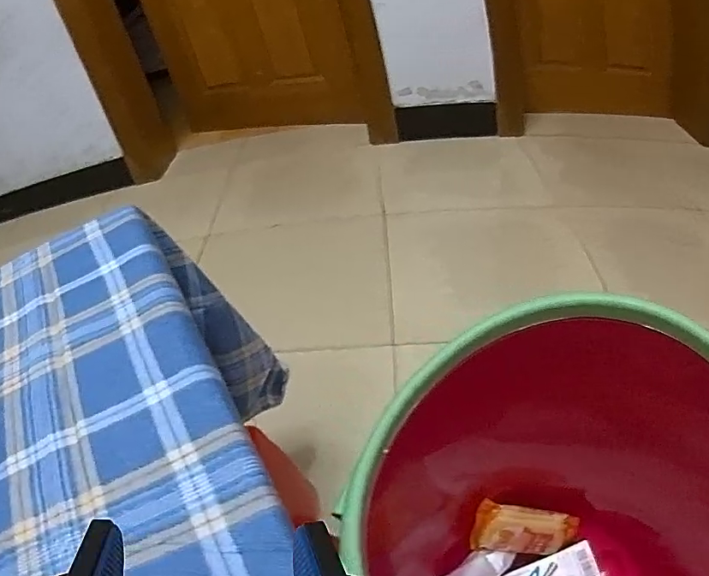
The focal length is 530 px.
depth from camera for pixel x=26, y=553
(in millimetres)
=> 177 millimetres
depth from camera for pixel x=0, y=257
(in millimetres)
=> 1677 millimetres
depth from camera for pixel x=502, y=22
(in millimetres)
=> 1527 millimetres
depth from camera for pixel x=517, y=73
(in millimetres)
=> 1641 millimetres
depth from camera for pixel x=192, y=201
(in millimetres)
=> 1664 millimetres
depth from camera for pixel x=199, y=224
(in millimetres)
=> 1540 millimetres
